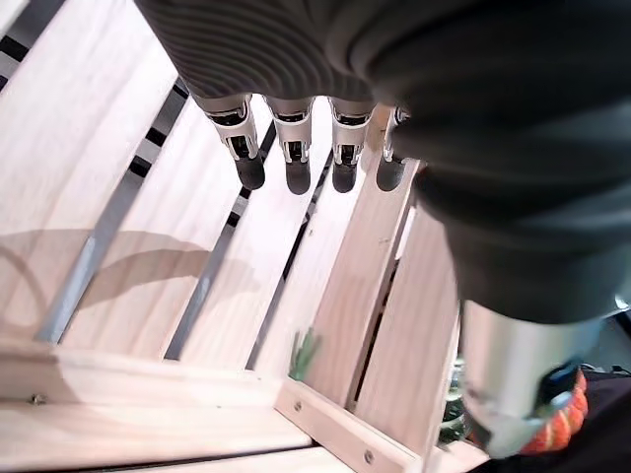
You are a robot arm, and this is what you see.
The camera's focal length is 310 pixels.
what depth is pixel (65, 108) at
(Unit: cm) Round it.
approximately 15 cm
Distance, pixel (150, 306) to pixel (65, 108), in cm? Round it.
approximately 12 cm
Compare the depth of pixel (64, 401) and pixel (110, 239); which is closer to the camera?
pixel (64, 401)
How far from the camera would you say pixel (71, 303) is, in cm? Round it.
approximately 17 cm
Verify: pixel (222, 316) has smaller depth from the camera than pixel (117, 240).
no
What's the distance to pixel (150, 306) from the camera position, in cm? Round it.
approximately 20 cm
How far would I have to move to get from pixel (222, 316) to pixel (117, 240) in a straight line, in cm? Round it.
approximately 9 cm
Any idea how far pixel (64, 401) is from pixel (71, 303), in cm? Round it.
approximately 5 cm
